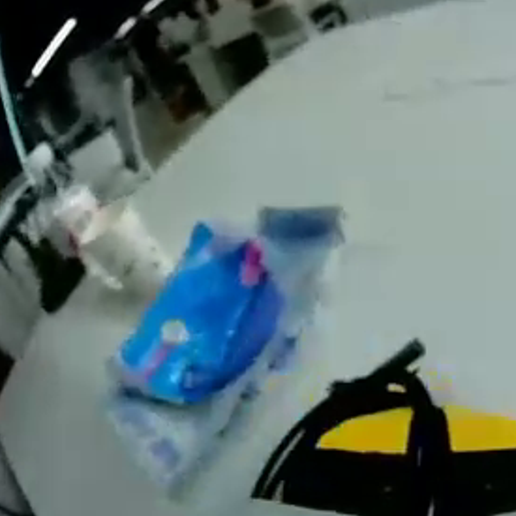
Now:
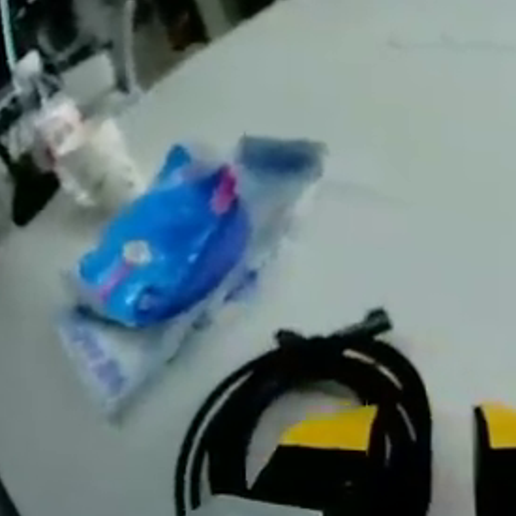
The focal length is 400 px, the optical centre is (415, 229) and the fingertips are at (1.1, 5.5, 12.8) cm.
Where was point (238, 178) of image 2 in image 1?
[263, 250]
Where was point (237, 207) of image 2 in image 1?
[266, 278]
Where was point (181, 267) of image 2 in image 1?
[221, 343]
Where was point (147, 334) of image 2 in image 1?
[197, 410]
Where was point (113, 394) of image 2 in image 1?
[170, 470]
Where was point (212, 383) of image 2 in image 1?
[269, 448]
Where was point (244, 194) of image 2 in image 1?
[271, 265]
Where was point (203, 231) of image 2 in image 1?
[237, 306]
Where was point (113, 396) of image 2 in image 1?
[170, 472]
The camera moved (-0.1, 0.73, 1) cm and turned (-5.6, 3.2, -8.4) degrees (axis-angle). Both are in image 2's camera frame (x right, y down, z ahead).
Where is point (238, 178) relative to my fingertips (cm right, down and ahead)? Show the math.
Match in image 1: (263, 250)
Lens distortion: too large to triangulate
Depth by eye ≈ 27.4 cm
Right of the camera ≈ -13.1 cm
Down from the camera ≈ -3.8 cm
Offset = (right, down, depth) - fingertips = (-13.1, -3.8, 27.4) - (1.1, 5.5, 12.8) = (-14.2, -9.3, 14.6) cm
Between the fingers? no
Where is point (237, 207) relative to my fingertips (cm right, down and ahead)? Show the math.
Match in image 1: (266, 278)
Lens distortion: too large to triangulate
Depth by eye ≈ 24.3 cm
Right of the camera ≈ -11.7 cm
Down from the camera ≈ -1.5 cm
Offset = (right, down, depth) - fingertips = (-11.7, -1.5, 24.3) - (1.1, 5.5, 12.8) = (-12.8, -7.0, 11.5) cm
Between the fingers? no
